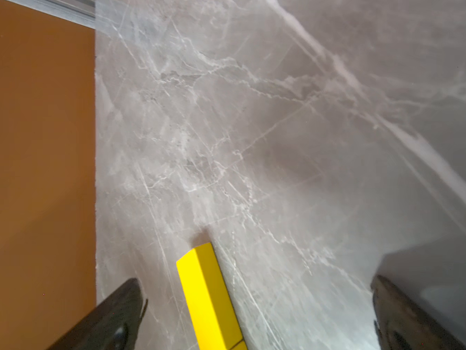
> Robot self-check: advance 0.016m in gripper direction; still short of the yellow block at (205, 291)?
Yes
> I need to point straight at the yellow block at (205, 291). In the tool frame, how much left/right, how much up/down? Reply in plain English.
It's 0.035m left and 0.054m down.
